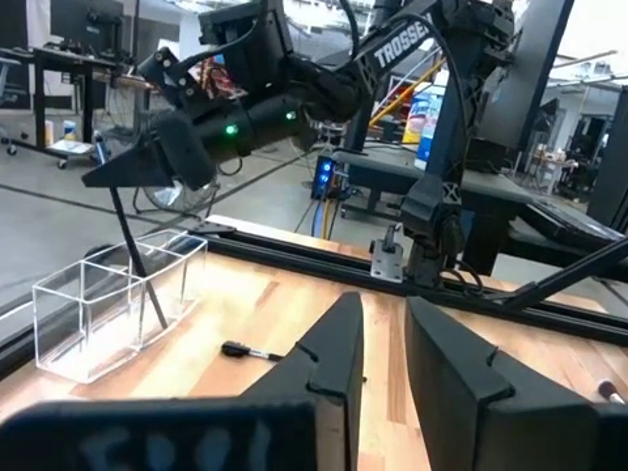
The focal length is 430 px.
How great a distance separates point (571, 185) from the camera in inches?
157.42

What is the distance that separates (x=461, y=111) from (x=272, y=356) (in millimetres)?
383

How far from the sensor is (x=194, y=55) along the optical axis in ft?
1.242

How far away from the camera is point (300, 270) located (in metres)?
0.655

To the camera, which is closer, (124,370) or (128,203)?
(124,370)

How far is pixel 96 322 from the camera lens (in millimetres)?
403

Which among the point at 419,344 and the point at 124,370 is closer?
the point at 419,344

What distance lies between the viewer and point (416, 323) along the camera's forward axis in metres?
0.088

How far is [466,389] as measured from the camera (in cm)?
6.3

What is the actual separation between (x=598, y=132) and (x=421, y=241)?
4237 millimetres

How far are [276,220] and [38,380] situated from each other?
3.105m

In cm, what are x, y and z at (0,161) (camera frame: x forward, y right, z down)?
(366.8, -254.6, -60.3)

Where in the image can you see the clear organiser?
[111,308]

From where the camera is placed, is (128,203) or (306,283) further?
(128,203)

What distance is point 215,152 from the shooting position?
0.402 metres

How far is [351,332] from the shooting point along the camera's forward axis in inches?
3.19

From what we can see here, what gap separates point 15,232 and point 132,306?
2.614m

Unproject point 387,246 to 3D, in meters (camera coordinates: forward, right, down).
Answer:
(0.757, 0.135, 0.020)
